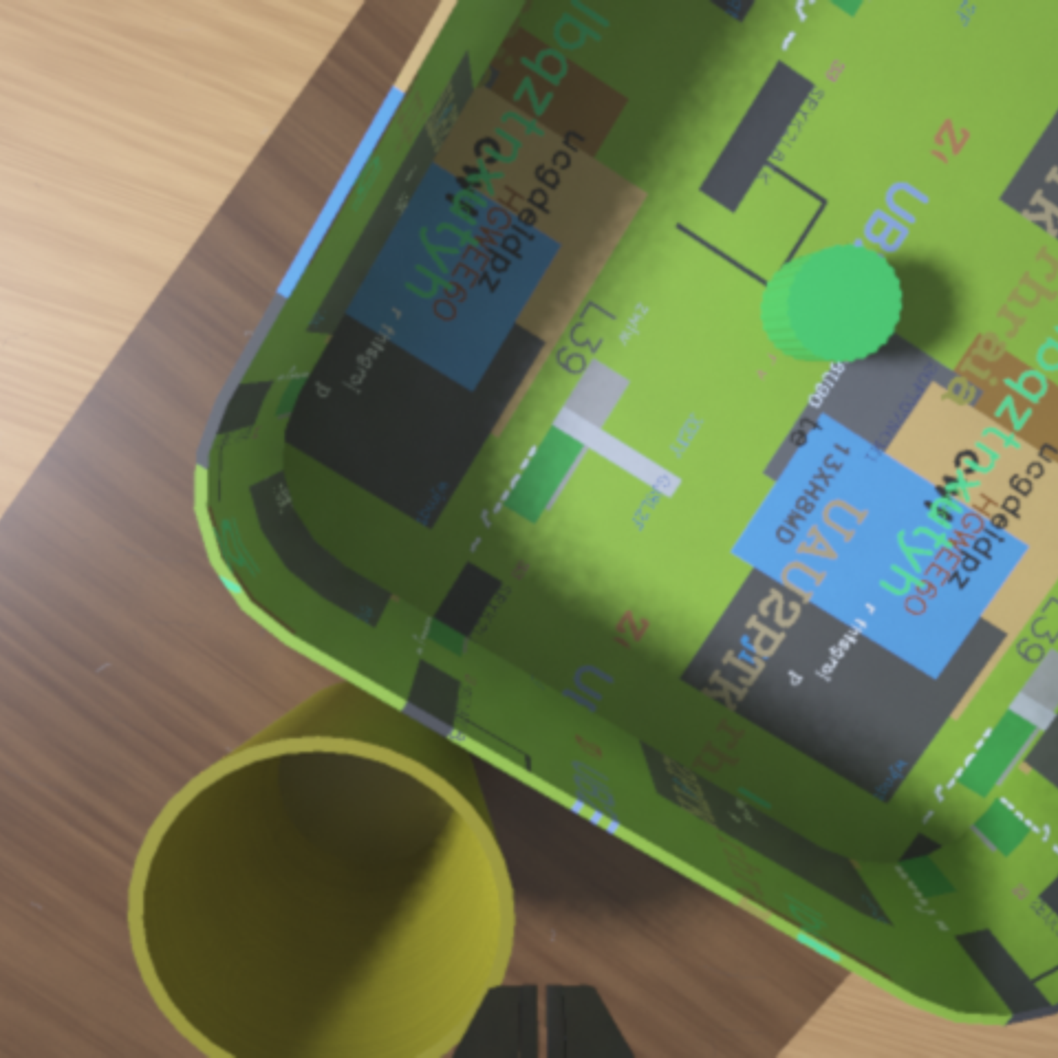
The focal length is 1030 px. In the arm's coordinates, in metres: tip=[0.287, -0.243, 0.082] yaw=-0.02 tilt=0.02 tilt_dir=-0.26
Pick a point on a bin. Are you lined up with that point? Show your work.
Bin: at (759, 534)
Where the gripper would land: (531, 776)
Offset right in the picture ≈ 0.064 m
Offset up in the picture ≈ 0.038 m
Picture right, in the arm's axes = (cos(yaw), sin(yaw)) = (cos(-0.02), sin(-0.02)) = (1.000, -0.020)
Picture up, in the arm's axes = (-sin(yaw), cos(yaw)) = (0.020, 1.000)
Move = offset right × picture right + offset up × picture up = 0.064 × (1.000, -0.020) + 0.038 × (0.020, 1.000) = (0.065, 0.037) m
New position = tip + move = (0.287, -0.243) + (0.065, 0.037) = (0.352, -0.206) m
Distance to move = √(0.065² + 0.037²) = 0.075 m
Lined up (within 0.02 m)? 0.075 ≥ 0.02, so no
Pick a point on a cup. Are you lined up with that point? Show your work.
Cup: at (325, 891)
Where the gripper would land: (531, 776)
Offset right in the picture ≈ -0.055 m
Offset up in the picture ≈ -0.054 m
Picture right, in the arm's axes = (cos(yaw), sin(yaw)) = (cos(-0.02), sin(-0.02)) = (1.000, -0.020)
Picture up, in the arm's axes = (-sin(yaw), cos(yaw)) = (0.020, 1.000)
Move = offset right × picture right + offset up × picture up = -0.055 × (1.000, -0.020) + (-0.054) × (0.020, 1.000) = (-0.056, -0.053) m
New position = tip + move = (0.287, -0.243) + (-0.056, -0.053) = (0.231, -0.296) m
Distance to move = √((-0.056)² + (-0.053)²) = 0.077 m
Lined up (within 0.02 m)? 0.077 ≥ 0.02, so no
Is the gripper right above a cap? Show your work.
Cap: at (832, 305)
Where the gripper would land: (531, 776)
Offset right in the picture ≈ 0.074 m
Offset up in the picture ≈ 0.098 m
Picture right, in the arm's axes = (cos(yaw), sin(yaw)) = (cos(-0.02), sin(-0.02)) = (1.000, -0.020)
Picture up, in the arm's axes = (-sin(yaw), cos(yaw)) = (0.020, 1.000)
Move = offset right × picture right + offset up × picture up = 0.074 × (1.000, -0.020) + 0.098 × (0.020, 1.000) = (0.076, 0.097) m
New position = tip + move = (0.287, -0.243) + (0.076, 0.097) = (0.363, -0.146) m
Distance to move = √(0.076² + 0.097²) = 0.123 m
Lined up (within 0.02 m)? 0.123 ≥ 0.02, so no
